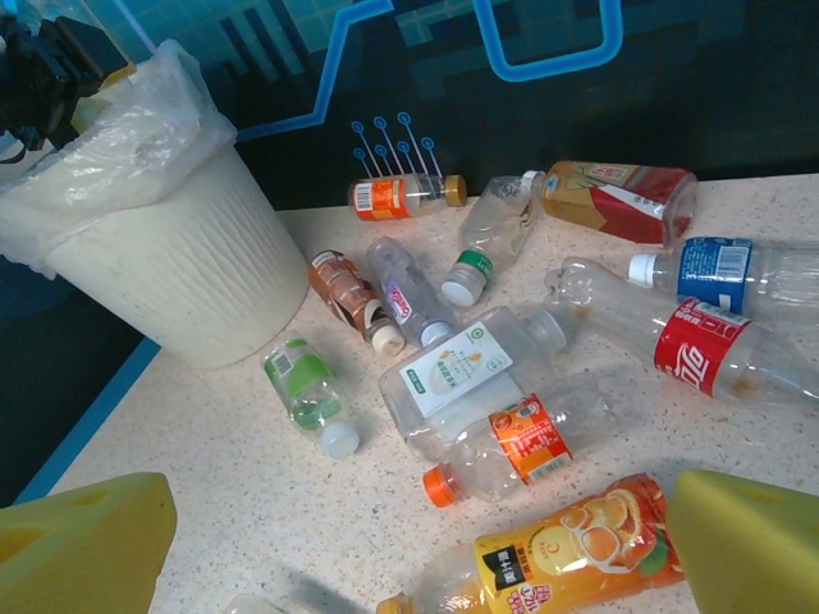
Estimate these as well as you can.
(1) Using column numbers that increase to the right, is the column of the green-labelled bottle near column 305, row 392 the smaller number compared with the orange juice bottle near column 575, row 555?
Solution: yes
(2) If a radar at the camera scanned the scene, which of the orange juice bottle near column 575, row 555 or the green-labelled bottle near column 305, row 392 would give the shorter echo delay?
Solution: the orange juice bottle
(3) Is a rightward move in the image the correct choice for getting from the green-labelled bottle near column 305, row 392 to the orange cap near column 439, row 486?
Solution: yes
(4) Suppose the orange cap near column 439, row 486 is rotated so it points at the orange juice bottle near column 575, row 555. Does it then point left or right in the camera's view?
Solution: right
